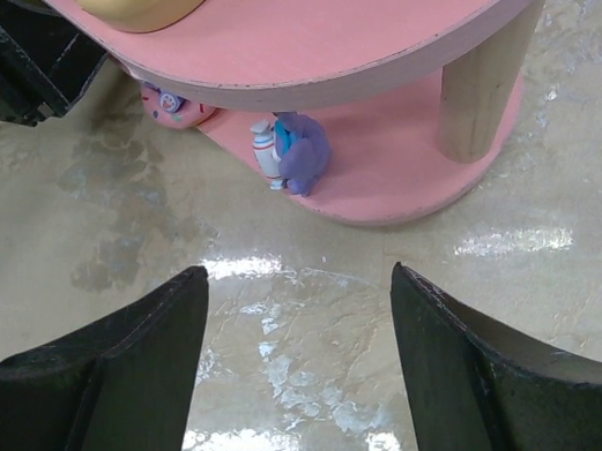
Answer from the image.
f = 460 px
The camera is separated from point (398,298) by 14 centimeters.
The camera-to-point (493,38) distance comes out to 14 centimeters.
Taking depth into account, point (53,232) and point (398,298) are 32 centimeters apart.
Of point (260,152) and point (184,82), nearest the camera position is point (184,82).
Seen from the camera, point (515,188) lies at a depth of 28 centimeters.
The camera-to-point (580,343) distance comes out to 25 centimeters.
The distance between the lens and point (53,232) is 36 centimeters.
